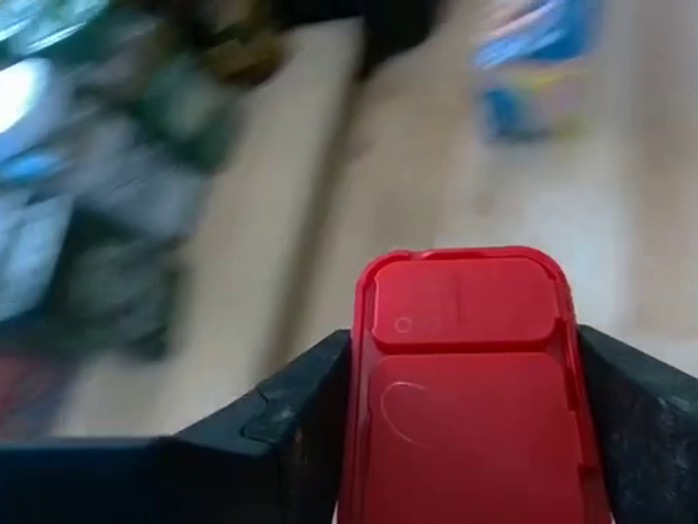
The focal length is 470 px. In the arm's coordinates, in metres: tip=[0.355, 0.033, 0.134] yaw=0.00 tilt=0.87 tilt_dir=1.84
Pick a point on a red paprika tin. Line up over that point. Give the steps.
Red paprika tin: pixel (466, 382)
Where the gripper would land: (458, 347)
Gap right in the picture ≈ 0.006 m
Gap up in the picture ≈ -0.012 m
Picture right, in the arm's axes = (cos(yaw), sin(yaw)) = (cos(0.00), sin(0.00)) = (1.000, 0.000)
Picture up, in the arm's axes = (-sin(yaw), cos(yaw)) = (0.000, 1.000)
Move = gap right × picture right + gap up × picture up = 0.006 × (1.000, 0.000) + (-0.012) × (0.000, 1.000) = (0.006, -0.012) m
Goal = tip + move = (0.355, 0.033) + (0.006, -0.012) = (0.361, 0.021) m
Distance to move = √(0.006² + (-0.012)²) = 0.013 m
Lined up to begin with (within 0.02 m)? 0.013 < 0.02, so yes
